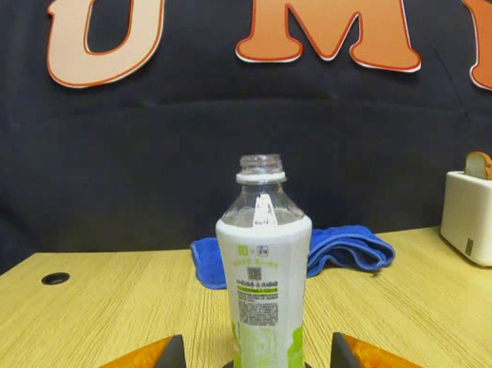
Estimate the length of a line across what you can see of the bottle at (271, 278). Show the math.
Physical span ≈ 4.8 cm
Edge pixels: (224, 276), (305, 280)
Span in pixels = √((305 − 224)² + (280 − 276)²) = 81 px
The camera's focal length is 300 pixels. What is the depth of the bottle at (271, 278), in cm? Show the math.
Depth = focal length × physical span / span in pixels = 300 × 4.8 / 81 = 17.8 cm
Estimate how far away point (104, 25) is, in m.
0.449
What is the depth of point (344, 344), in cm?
13.3
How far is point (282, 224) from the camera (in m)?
0.163
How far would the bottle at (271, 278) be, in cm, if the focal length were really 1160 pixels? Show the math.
Depth = focal length × physical span / span in pixels = 1160 × 4.8 / 81 = 68.7 cm
